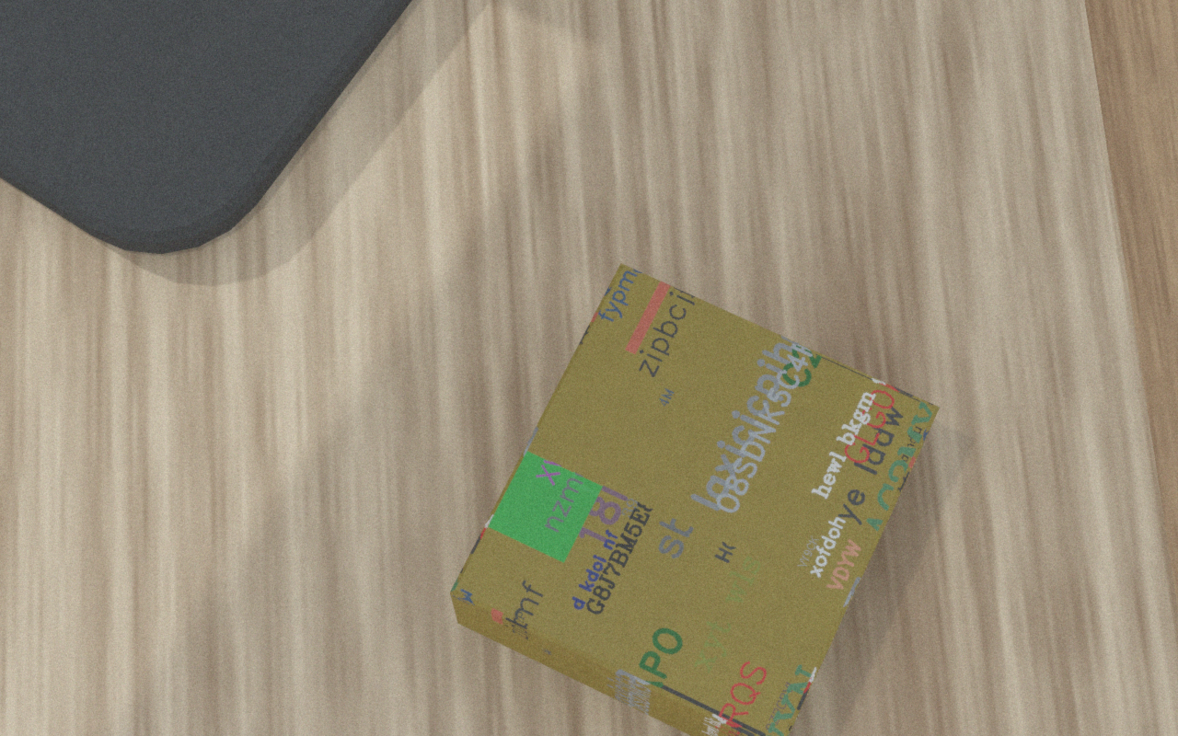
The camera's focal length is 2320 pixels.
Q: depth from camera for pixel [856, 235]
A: Approximately 507 mm.
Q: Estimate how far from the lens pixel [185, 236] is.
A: Approximately 499 mm.
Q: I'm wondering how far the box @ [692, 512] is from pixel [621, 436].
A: Approximately 21 mm.
